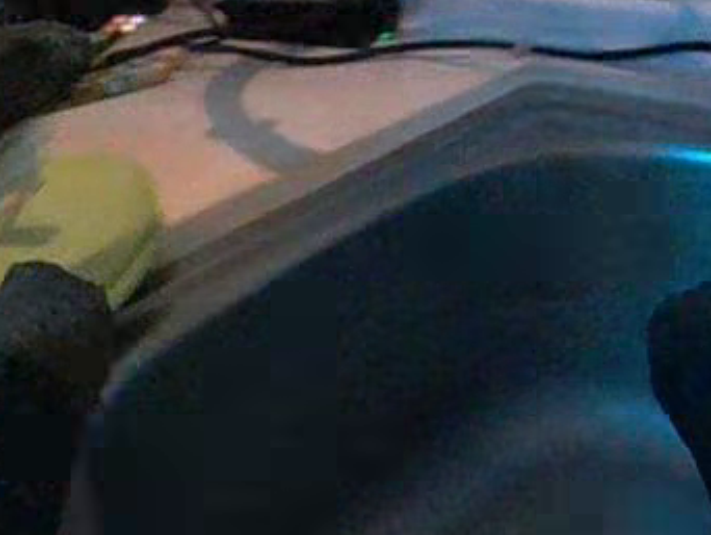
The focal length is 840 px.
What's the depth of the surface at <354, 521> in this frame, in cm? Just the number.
39
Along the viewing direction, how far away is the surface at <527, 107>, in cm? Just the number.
44
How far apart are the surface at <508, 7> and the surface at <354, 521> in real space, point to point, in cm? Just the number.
33
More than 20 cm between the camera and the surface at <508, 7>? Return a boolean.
True
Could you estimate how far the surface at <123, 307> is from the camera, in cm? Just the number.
30
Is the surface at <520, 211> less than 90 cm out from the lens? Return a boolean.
True
